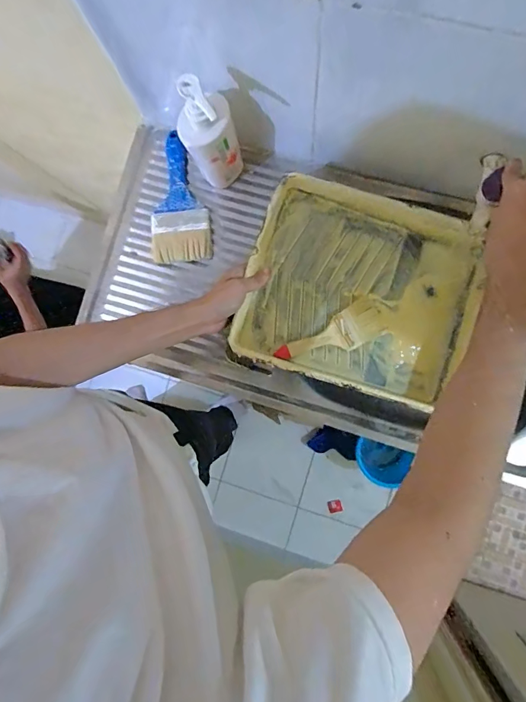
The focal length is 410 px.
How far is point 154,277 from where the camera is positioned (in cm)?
70.4

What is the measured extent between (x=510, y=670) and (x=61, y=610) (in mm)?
1321

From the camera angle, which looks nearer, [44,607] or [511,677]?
[44,607]

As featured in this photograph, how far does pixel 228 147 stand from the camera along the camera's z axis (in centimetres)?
59.8

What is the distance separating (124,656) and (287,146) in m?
0.642

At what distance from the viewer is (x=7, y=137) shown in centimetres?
106.7

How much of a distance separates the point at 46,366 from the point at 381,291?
1.559 ft

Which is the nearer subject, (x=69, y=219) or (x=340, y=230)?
(x=340, y=230)

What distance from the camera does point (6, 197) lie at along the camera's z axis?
5.111ft

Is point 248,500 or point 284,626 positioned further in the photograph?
point 248,500

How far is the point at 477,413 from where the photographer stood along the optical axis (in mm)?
358

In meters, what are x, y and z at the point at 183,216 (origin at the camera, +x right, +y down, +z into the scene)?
(-0.131, -0.222, 0.682)

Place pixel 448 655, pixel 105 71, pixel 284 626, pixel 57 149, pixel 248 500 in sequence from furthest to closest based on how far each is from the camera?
pixel 248 500
pixel 448 655
pixel 57 149
pixel 105 71
pixel 284 626

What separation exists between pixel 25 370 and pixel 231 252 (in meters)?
0.364

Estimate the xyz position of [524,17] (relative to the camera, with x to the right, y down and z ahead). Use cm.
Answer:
(22.0, -28.1, 34.9)

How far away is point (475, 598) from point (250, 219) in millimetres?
1445

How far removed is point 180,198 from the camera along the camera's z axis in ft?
2.244

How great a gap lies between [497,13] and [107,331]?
504 mm

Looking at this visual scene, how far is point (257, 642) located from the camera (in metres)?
0.248

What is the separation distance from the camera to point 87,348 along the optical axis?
510mm

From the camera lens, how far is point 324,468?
56.72 inches

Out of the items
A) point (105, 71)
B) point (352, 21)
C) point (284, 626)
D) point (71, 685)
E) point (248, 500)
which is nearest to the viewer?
point (71, 685)

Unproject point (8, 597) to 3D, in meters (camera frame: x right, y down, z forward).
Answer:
(-0.126, 0.122, 0.205)
